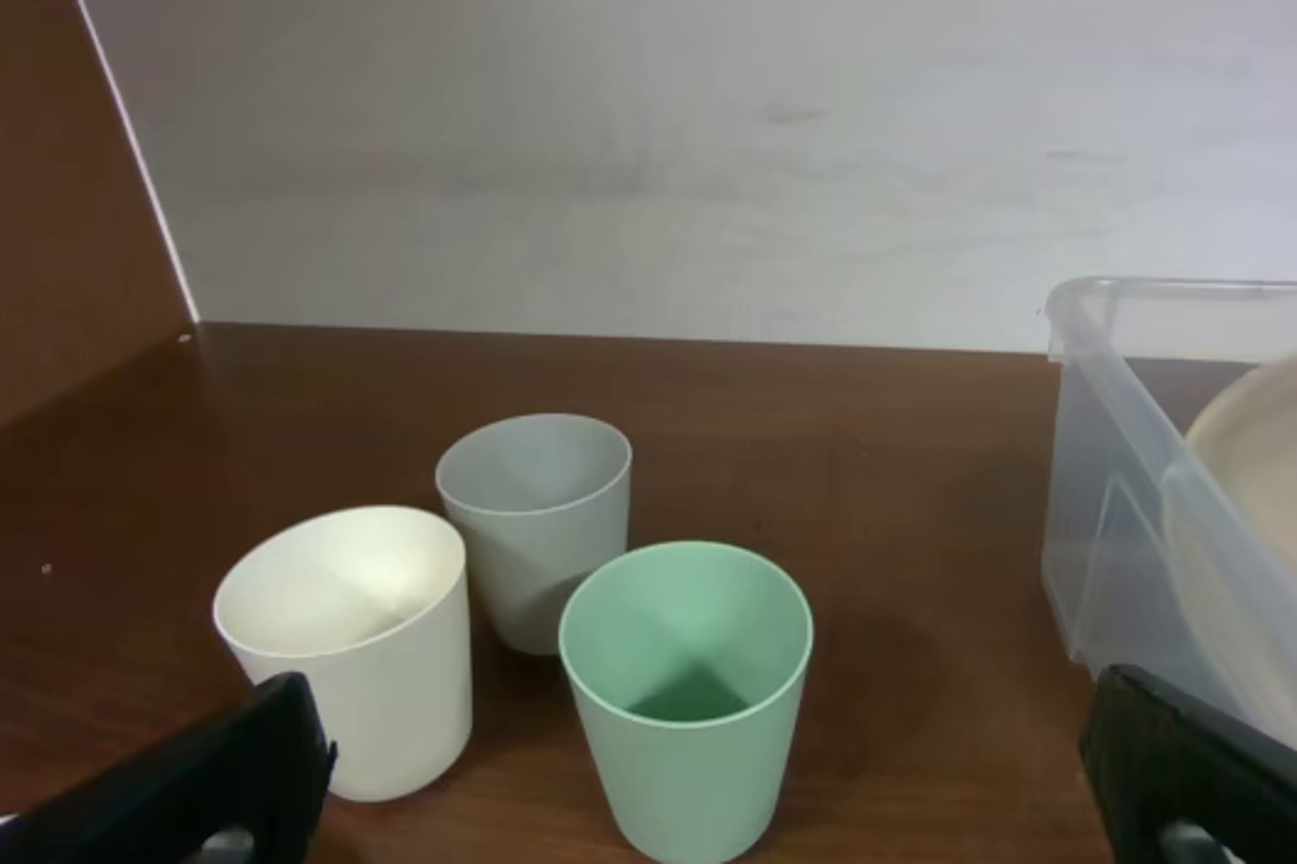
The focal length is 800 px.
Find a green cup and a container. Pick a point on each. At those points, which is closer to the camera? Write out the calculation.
Green cup: pixel (687, 628), depth ≈ 28.6 cm
Container: pixel (1157, 340), depth ≈ 34.6 cm
Comparison: 28.6 < 34.6
Closer: green cup
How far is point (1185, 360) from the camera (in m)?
0.348
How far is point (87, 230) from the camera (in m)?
0.599
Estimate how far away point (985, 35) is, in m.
0.518
